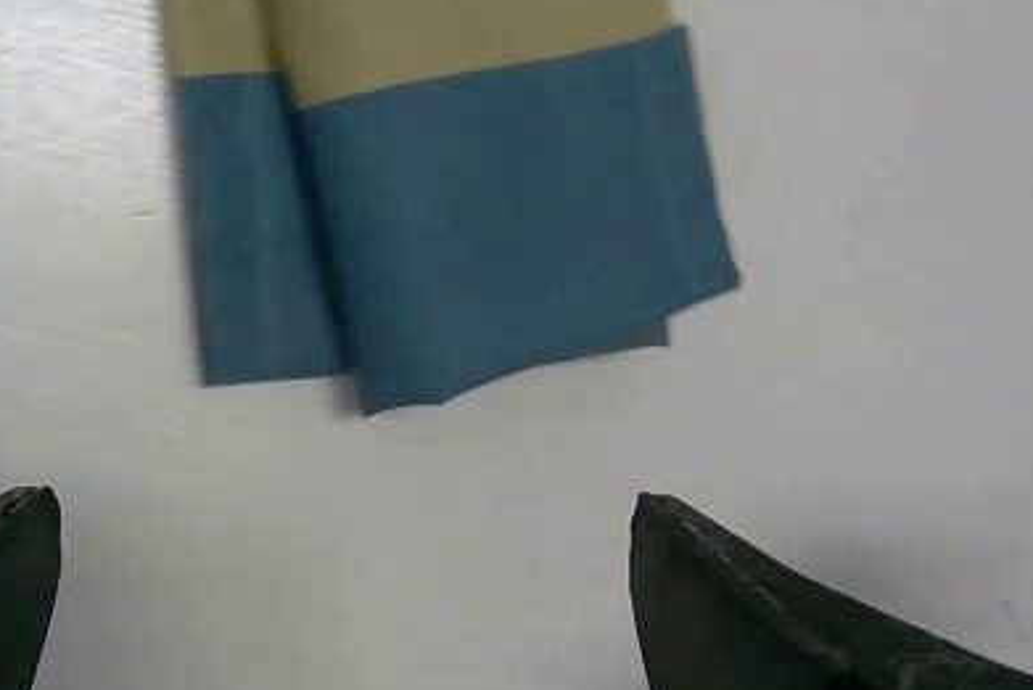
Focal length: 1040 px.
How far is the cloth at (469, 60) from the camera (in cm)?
35.1
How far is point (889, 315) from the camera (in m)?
0.454
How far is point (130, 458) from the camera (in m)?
0.326
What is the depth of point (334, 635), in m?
0.364
